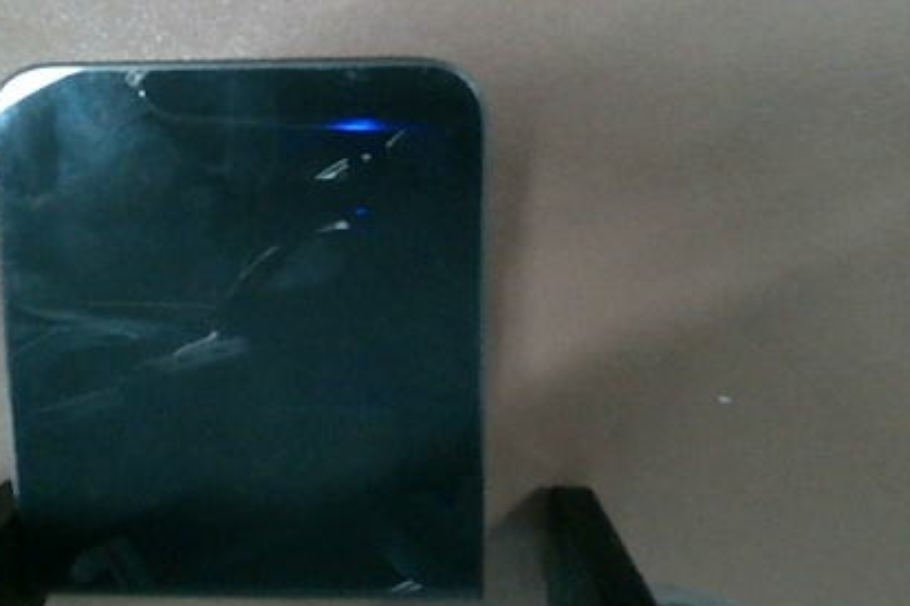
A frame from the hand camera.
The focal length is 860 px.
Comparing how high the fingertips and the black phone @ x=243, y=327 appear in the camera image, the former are lower.
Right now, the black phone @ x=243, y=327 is 5 cm from the gripper tips.
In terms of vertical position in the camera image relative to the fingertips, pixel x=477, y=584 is further down.
